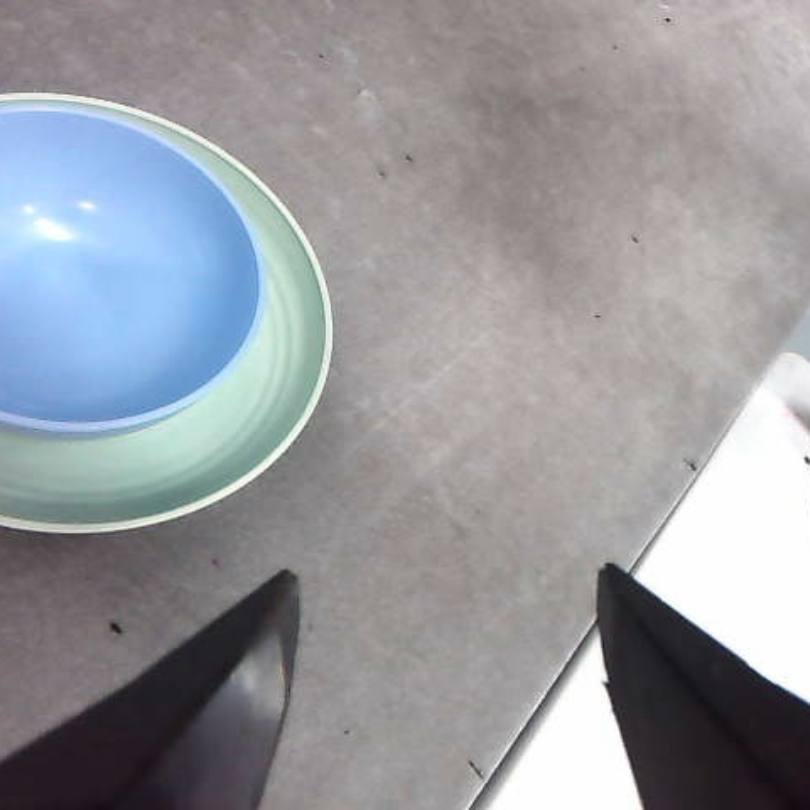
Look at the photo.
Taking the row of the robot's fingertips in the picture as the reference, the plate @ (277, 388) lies above it.
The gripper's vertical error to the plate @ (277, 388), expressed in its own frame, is 0.035 meters down.
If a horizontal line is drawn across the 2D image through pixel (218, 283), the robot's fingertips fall below it.
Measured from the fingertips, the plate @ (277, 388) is 0.215 meters away.
